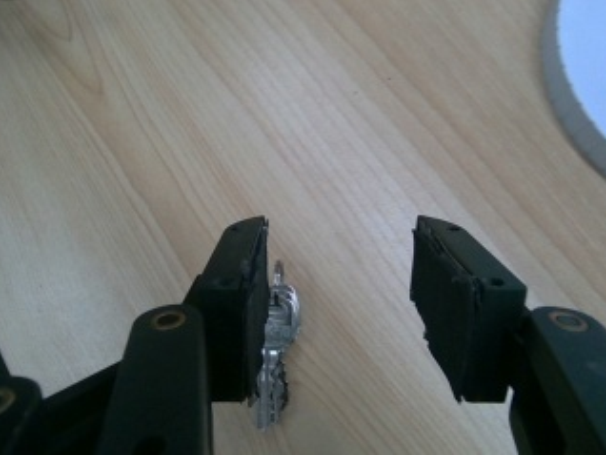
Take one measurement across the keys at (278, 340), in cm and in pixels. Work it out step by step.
Real size ≈ 5.9 cm
Endpoints: (264, 428), (287, 285)
Size in pixels = √((287 - 264)² + (428 - 285)²) = 145 px
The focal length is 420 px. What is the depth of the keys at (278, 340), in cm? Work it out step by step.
Distance = focal length × real size / size in pixels = 420 × 5.9 / 145 = 17.1 cm
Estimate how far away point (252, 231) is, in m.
0.097
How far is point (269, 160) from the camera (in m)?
0.202
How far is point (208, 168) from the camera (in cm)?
20.3
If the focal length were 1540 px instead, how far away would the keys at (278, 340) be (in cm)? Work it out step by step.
Distance = focal length × real size / size in pixels = 1540 × 5.9 / 145 = 62.7 cm
